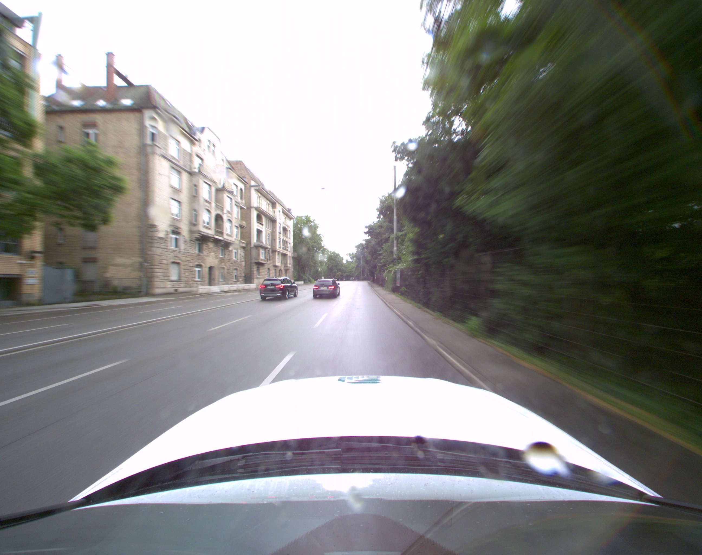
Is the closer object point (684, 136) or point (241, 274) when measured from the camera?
point (684, 136)

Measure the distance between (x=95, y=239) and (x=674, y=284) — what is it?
121ft

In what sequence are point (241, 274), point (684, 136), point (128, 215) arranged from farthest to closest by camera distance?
1. point (241, 274)
2. point (128, 215)
3. point (684, 136)

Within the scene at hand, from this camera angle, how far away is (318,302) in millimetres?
15915

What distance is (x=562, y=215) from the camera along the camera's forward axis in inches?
112

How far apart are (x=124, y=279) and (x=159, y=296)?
13.3ft

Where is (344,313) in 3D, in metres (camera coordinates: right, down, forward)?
(-0.47, 1.59, 11.17)

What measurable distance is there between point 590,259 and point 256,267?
2025 inches

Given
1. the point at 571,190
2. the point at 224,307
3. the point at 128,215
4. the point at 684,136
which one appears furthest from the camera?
the point at 128,215

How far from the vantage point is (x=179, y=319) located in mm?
9874

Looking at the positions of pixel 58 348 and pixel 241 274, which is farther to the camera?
pixel 241 274

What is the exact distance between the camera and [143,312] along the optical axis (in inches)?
521

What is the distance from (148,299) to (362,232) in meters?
28.5

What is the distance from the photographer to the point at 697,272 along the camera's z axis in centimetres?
281

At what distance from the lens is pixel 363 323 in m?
8.72

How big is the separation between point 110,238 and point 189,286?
8.15 m

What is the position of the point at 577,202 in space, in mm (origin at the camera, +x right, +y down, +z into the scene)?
(1998, -651, 2368)

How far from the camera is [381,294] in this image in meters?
20.8

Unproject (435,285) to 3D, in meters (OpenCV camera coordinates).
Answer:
(3.00, 0.35, 9.85)

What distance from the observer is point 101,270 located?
25434 mm

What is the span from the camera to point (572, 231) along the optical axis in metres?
2.74

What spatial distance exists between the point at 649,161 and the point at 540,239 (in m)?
1.52

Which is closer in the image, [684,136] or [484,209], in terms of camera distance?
[684,136]
